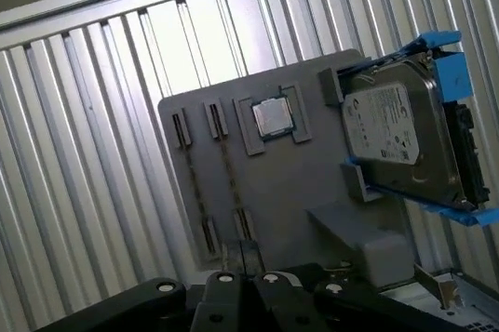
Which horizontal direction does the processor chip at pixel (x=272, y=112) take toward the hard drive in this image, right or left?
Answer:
right
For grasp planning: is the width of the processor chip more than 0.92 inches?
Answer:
yes
